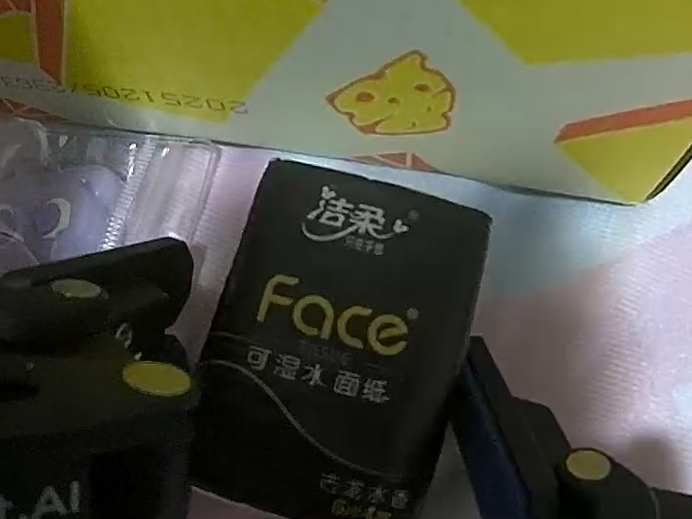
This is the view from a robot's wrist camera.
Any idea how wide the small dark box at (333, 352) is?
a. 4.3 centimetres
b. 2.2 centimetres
a.
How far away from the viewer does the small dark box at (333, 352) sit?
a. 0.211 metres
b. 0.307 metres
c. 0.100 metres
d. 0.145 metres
c.
